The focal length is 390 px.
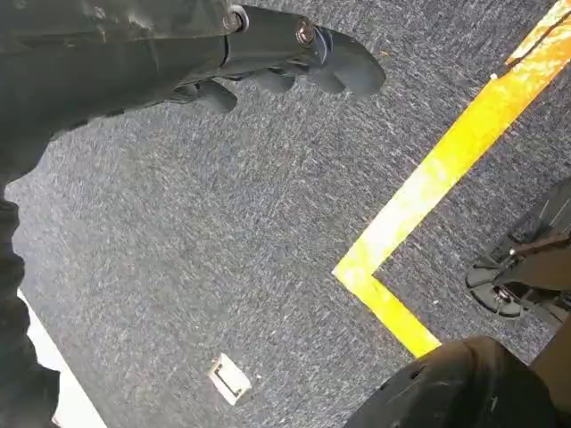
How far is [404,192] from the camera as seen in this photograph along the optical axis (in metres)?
0.67

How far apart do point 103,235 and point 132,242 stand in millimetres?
130

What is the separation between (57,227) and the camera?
4.312 feet

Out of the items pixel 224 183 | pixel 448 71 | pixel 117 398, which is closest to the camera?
pixel 448 71

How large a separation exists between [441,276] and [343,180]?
249 mm

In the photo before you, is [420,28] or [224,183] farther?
[224,183]

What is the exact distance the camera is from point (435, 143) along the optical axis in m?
0.63

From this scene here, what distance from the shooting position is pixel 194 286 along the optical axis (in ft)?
3.29

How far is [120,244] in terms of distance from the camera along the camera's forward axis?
1138 millimetres

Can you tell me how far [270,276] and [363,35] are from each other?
1.725ft

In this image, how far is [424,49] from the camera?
0.62m

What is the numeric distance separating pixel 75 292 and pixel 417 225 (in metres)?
1.17

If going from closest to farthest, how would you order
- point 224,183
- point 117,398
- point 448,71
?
point 448,71 < point 224,183 < point 117,398

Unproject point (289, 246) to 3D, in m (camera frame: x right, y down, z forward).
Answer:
(0.009, 0.071, 0.831)

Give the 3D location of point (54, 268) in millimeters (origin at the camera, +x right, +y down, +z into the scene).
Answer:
(-814, 195, 1363)

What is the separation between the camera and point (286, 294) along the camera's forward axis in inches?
33.84

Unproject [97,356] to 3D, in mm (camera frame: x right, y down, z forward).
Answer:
(-635, 483, 1298)

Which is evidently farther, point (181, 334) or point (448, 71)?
point (181, 334)

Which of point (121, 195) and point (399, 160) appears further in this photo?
point (121, 195)

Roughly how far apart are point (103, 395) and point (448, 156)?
1345 millimetres

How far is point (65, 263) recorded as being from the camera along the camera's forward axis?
51.87 inches

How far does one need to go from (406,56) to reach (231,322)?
2.322ft

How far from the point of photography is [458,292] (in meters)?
0.65
